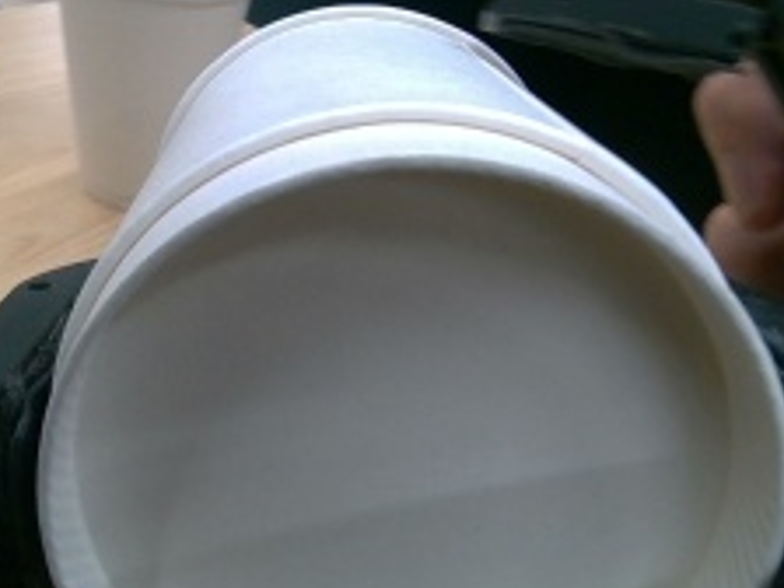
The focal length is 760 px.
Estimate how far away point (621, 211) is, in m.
0.063
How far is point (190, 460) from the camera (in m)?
0.073
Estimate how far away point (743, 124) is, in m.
0.139
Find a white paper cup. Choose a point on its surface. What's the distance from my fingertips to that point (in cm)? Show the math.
Where the fingertips would meet: pixel (361, 351), depth ~ 11.4 cm
White paper cup: pixel (418, 446), depth ~ 7.3 cm
Forward = object depth - fingertip depth = 7.3 - 11.4 = -4.1 cm
Right of the fingertips ~ 0.2 cm
Down from the fingertips ~ 0.6 cm
Straight-line distance = sqrt(forward**2 + right**2 + down**2) = sqrt((-4.1)**2 + 0.2**2 + 0.6**2) = 4.1 cm
